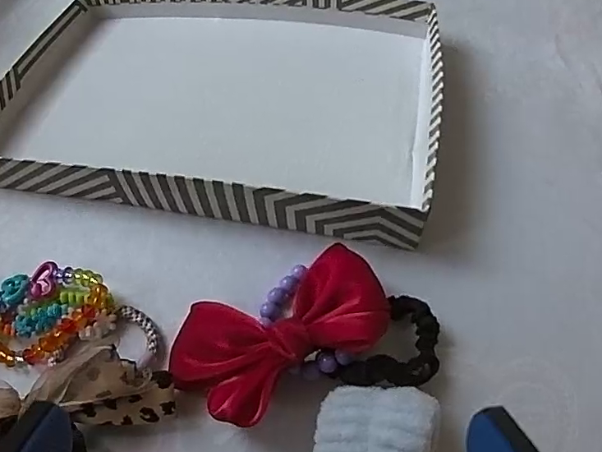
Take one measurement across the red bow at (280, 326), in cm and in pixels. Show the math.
Real size ≈ 10.6 cm
Opposite edges: (185, 390), (370, 267)
Apparent size = √((370 - 185)² + (390 - 267)²) = 222 px
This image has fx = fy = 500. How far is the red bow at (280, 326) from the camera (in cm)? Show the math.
Depth = focal length × real size / apparent size = 500 × 10.6 / 222 = 23.9 cm
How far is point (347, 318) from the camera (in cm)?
21.5
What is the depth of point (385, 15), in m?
0.376
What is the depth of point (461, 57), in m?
0.369
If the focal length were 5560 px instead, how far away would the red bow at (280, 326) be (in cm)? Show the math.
Depth = focal length × real size / apparent size = 5560 × 10.6 / 222 = 265.5 cm
